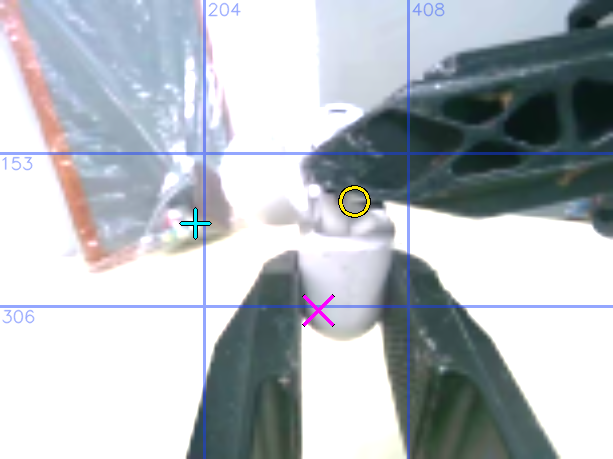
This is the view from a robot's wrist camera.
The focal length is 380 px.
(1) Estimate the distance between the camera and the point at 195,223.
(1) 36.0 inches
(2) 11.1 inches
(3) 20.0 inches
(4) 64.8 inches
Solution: (3)
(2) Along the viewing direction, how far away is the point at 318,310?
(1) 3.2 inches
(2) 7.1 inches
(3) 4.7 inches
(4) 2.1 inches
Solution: (1)
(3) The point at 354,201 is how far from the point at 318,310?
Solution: 1.0 inches.
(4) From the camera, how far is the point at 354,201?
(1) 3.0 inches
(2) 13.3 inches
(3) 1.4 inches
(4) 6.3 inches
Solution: (1)
